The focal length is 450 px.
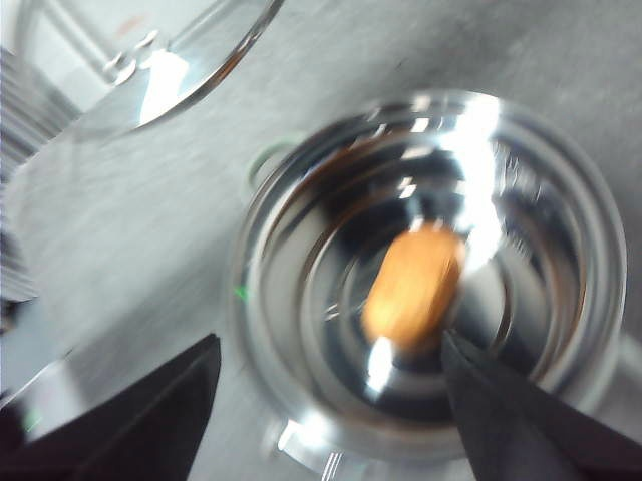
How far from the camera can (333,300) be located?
38.2 cm

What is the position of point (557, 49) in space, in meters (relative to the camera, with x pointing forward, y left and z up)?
(0.465, -0.232, 0.194)

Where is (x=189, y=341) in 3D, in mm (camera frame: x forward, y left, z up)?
(456, 141, -102)

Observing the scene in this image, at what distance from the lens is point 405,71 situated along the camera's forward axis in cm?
51.5

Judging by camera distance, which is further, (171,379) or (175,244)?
(175,244)

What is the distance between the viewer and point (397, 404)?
0.323 m

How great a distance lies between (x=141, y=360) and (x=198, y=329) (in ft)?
0.219

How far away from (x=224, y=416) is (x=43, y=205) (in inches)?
16.17

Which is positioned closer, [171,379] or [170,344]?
[171,379]

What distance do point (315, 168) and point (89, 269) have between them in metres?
0.348

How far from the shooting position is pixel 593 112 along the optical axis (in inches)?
16.64

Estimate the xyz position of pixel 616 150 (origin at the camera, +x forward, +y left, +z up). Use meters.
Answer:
(0.401, -0.252, 0.078)

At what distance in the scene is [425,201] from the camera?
1.232 feet

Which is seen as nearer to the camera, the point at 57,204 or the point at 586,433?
the point at 586,433

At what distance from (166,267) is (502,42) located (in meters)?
0.440

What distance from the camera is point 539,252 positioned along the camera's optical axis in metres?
0.315

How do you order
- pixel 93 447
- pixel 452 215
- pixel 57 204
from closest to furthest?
pixel 93 447 < pixel 452 215 < pixel 57 204

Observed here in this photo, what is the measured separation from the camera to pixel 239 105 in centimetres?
57.8

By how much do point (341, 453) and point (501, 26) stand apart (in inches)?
18.48

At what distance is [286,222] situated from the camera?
34.7 centimetres

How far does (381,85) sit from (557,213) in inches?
11.64

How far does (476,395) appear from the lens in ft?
0.329

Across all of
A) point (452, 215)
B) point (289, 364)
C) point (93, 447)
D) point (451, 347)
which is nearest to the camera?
point (93, 447)
